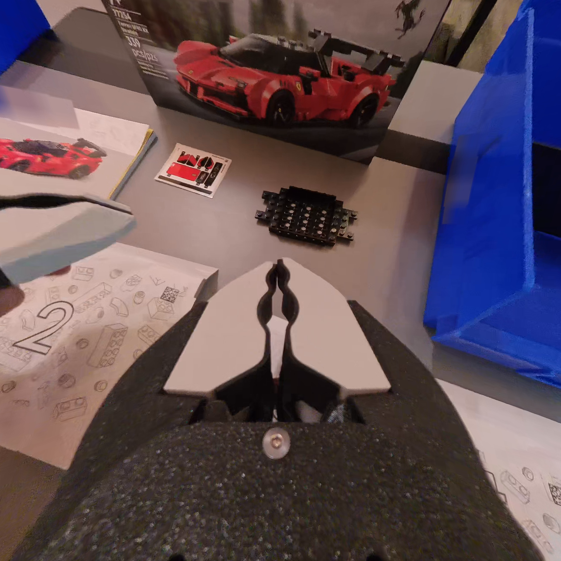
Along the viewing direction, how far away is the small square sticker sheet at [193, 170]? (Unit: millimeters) 251
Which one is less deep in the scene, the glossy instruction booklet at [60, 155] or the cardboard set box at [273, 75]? cardboard set box
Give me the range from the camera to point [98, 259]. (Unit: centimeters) 19.7
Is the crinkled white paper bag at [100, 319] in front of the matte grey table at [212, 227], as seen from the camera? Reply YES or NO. YES
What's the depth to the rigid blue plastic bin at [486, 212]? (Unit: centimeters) 15.4
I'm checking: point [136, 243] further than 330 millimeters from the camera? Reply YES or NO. NO
